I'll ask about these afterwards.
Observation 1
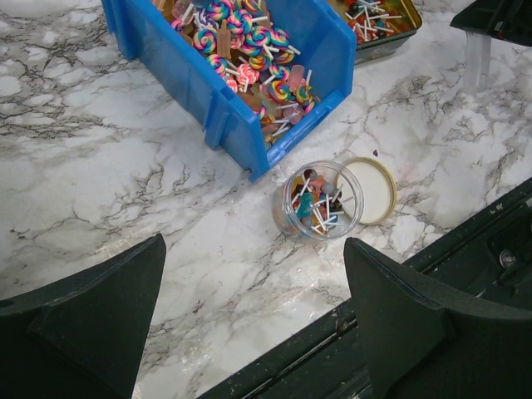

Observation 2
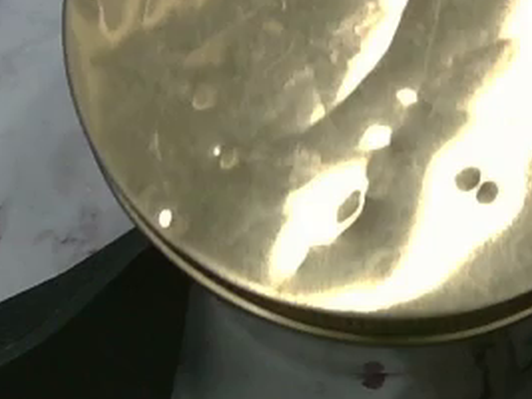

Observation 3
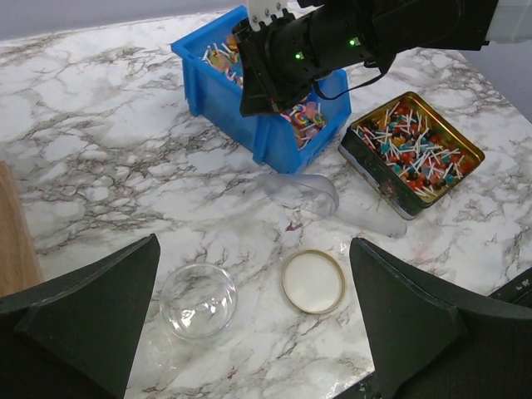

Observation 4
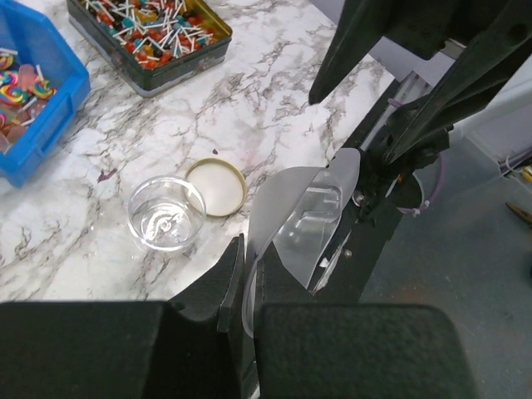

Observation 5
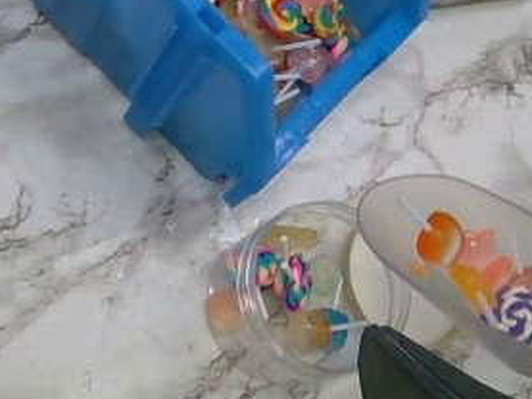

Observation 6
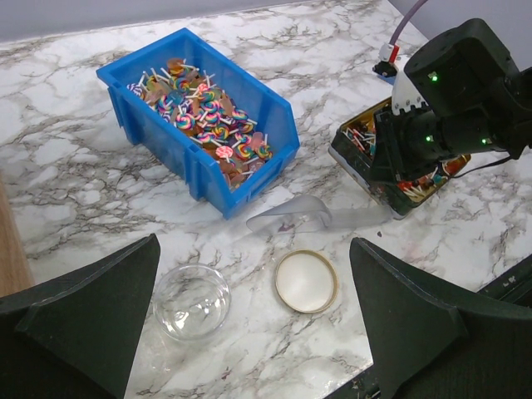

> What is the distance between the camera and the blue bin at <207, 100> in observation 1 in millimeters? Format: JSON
{"answer_mm": 285}
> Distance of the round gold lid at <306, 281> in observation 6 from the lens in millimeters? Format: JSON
{"answer_mm": 438}
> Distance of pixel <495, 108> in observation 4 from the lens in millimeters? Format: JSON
{"answer_mm": 407}
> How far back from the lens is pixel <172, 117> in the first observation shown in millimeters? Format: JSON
{"answer_mm": 360}
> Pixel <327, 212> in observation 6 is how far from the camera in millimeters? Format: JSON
{"answer_mm": 490}
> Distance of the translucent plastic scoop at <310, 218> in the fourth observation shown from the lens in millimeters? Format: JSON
{"answer_mm": 201}
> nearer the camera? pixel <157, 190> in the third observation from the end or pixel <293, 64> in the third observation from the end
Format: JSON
{"answer": "pixel <157, 190> in the third observation from the end"}
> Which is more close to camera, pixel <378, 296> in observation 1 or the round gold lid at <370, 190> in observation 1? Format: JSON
{"answer": "pixel <378, 296> in observation 1"}
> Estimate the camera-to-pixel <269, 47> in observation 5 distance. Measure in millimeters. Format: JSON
{"answer_mm": 405}
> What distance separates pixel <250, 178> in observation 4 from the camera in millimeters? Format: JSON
{"answer_mm": 474}
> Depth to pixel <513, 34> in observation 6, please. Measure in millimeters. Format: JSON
{"answer_mm": 663}
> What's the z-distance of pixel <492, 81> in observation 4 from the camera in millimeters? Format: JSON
{"answer_mm": 182}
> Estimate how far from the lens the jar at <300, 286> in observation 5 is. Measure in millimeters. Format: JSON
{"answer_mm": 385}
